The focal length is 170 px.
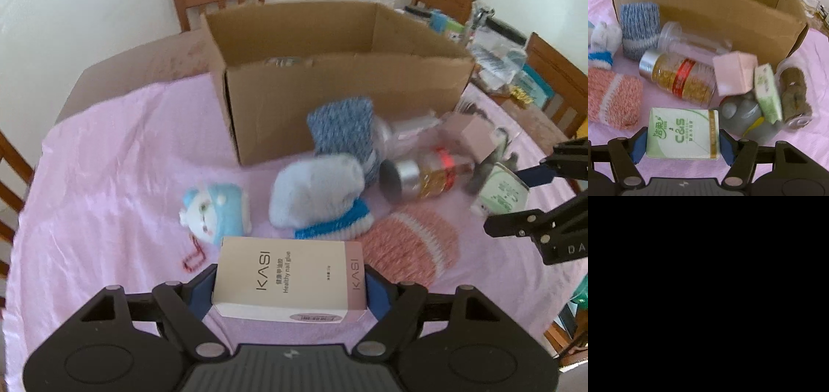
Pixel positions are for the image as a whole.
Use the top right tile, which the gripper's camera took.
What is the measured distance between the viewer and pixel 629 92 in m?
0.162

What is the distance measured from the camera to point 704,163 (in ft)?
0.554

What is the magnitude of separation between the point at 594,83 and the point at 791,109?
0.741 feet

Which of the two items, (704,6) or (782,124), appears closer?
(782,124)

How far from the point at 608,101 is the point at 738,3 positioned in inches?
6.91

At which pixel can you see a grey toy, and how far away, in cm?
(744, 118), 16.4 cm

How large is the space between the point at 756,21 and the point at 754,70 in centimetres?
5.9

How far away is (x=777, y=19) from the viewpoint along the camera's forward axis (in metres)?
0.171

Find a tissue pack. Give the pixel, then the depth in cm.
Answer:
(683, 136), 11.7 cm

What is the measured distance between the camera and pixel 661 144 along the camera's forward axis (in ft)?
0.370

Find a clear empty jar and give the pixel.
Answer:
[689,42]

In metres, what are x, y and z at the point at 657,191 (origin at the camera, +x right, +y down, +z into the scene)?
(-0.016, 0.032, 0.049)

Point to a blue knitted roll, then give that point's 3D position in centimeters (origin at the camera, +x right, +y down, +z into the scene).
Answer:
[639,28], at (-8.2, -8.4, 18.3)

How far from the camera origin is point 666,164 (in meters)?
0.161

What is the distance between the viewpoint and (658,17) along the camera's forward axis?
0.618 feet

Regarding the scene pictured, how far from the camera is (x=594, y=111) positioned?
0.487 ft

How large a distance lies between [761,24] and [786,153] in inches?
6.07

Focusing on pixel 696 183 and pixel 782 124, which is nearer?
pixel 696 183

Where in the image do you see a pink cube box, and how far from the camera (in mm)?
(735, 74), 153 mm

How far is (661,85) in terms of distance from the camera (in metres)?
0.185

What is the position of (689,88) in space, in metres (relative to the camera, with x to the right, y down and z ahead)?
(-0.020, -0.009, 0.175)

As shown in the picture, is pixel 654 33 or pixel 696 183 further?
pixel 654 33

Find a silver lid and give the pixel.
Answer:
(649, 64)
